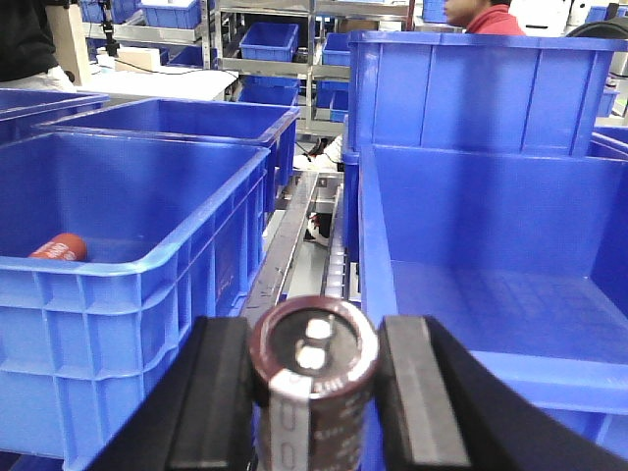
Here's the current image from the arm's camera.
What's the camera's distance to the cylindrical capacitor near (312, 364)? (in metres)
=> 0.095
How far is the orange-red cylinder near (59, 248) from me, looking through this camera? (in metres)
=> 0.612
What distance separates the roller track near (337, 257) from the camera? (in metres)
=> 0.680
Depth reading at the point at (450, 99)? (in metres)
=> 0.652
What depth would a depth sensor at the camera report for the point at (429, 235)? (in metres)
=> 0.673
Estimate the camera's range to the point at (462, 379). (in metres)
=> 0.088
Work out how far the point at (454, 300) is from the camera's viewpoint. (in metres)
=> 0.600
